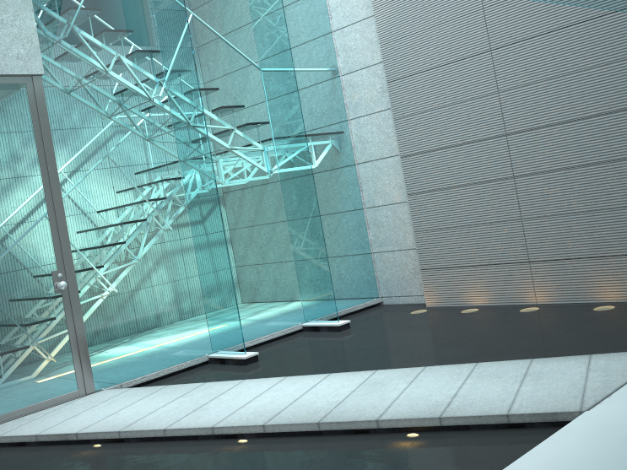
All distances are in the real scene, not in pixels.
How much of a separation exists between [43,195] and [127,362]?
1.22 meters

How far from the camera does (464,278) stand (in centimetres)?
587

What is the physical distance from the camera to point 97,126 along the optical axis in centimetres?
493

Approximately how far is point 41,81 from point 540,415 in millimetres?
3548

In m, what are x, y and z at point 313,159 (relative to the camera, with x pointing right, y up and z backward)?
(0.00, 0.65, -6.32)

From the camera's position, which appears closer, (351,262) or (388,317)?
(388,317)

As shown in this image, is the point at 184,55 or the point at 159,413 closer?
the point at 159,413

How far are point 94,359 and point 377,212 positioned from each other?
2.85 meters

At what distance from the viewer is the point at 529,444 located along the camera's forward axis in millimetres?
2792

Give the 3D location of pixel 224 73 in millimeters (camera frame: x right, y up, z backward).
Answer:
(-688, 1251, -5731)

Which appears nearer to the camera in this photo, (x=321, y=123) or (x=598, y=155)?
(x=598, y=155)

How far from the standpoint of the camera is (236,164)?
5.74 metres

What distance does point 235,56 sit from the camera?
582cm

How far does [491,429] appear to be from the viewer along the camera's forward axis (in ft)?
9.91

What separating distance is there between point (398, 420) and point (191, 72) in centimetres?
298

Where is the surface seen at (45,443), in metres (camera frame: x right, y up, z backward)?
(-1.40, -1.09, -3.94)

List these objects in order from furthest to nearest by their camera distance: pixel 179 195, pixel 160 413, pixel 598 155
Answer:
1. pixel 179 195
2. pixel 598 155
3. pixel 160 413

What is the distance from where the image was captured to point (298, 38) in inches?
249

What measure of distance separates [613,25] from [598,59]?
0.74 feet

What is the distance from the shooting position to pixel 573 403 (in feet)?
9.73

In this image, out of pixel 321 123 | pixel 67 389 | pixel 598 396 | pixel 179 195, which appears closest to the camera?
pixel 598 396

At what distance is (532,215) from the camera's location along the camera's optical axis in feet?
17.6

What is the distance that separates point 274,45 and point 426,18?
3.93 ft
